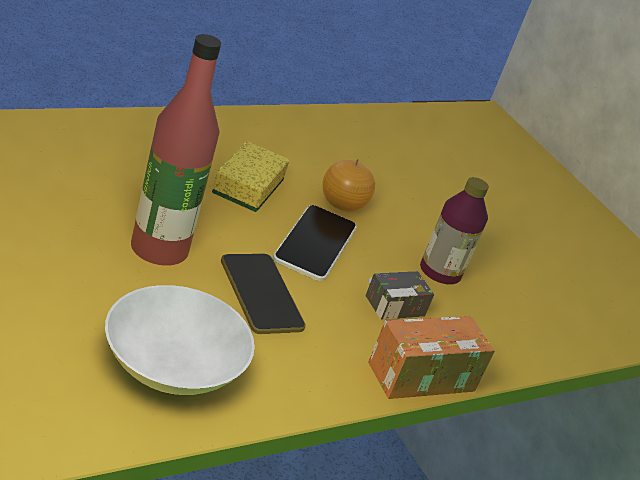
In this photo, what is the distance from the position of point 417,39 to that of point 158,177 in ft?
10.053

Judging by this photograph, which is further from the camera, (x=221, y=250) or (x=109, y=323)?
(x=221, y=250)

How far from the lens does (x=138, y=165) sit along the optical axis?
1524 mm

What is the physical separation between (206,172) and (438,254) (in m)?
0.363

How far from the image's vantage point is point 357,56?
12.901 ft

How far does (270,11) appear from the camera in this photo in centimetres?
404.2

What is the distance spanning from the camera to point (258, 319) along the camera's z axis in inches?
51.60

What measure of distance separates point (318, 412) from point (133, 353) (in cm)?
22.0

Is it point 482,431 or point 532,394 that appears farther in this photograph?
point 482,431

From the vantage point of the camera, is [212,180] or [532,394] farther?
[212,180]

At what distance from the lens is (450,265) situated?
1.476 m

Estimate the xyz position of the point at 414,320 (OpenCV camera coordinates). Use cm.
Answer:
(11.4, 9.7, 129.0)

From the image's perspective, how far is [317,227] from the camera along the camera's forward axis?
1506mm

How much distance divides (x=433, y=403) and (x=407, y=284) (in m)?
0.180

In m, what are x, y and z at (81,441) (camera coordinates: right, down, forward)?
(-0.244, 0.206, 1.093)

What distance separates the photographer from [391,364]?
4.142ft

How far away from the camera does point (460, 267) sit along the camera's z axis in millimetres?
1483

